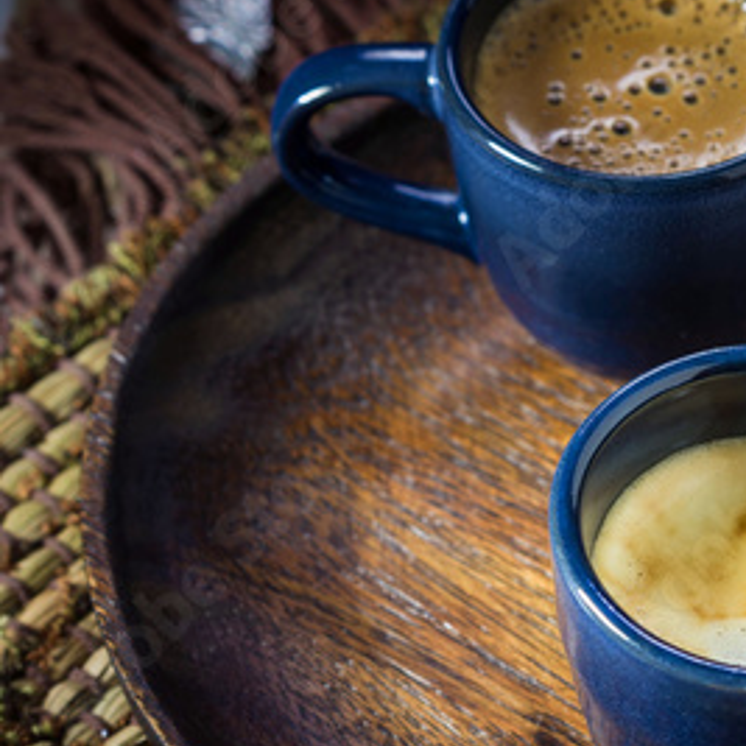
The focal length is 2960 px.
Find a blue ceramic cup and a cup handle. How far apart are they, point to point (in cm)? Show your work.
Blue ceramic cup: at (590, 222), depth ≈ 43.9 cm
Cup handle: at (345, 171), depth ≈ 47.8 cm
Offset across the image ≈ 3.9 cm
Depth offset = 47.8 − 43.9 = 3.9 cm
Straight-line distance = √(offset across the image² + depth offset²) = √(3.9² + 3.9²) = 5.5 cm
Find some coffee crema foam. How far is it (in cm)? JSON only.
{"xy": [646, 68], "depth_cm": 48.3}
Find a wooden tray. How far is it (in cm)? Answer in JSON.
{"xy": [431, 602], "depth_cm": 45.3}
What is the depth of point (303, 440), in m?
0.477
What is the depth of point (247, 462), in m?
0.475
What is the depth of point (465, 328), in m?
0.492
